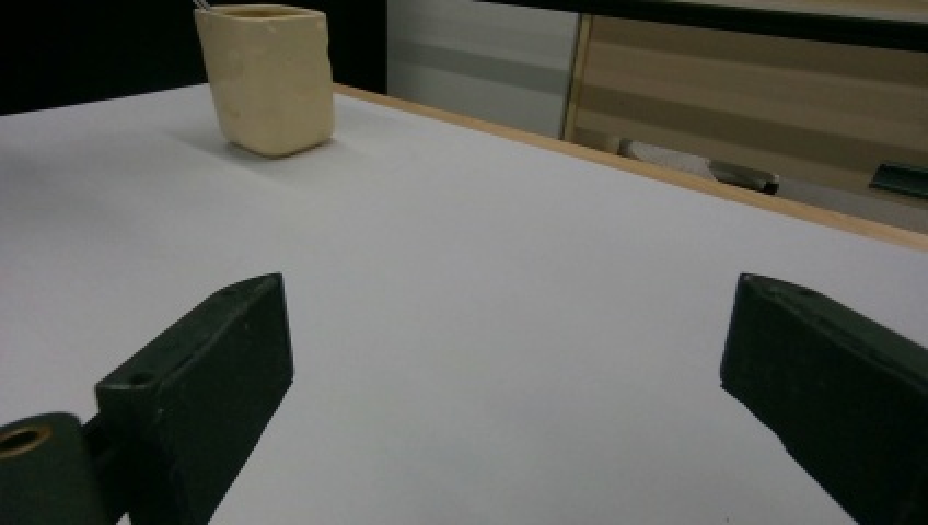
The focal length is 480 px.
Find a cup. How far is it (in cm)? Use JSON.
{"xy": [261, 38], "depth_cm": 35.2}
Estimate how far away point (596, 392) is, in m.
0.205
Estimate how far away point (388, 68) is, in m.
1.805
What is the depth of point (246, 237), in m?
0.297
